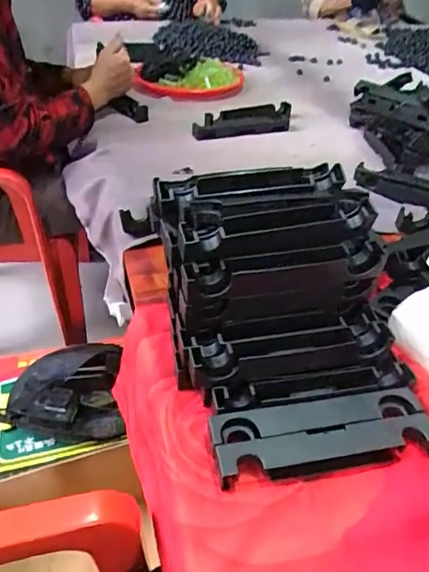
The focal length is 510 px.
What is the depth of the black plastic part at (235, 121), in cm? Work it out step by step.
Edge pixels: (191, 129), (290, 115)
Real span ≈ 19.6 cm
Span in pixels = √((290 − 191)² + (129 − 115)²) = 100 px
Distance from the camera = focal length × real span ÷ span in pixels = 510 × 19.6 ÷ 100 = 100.0 cm
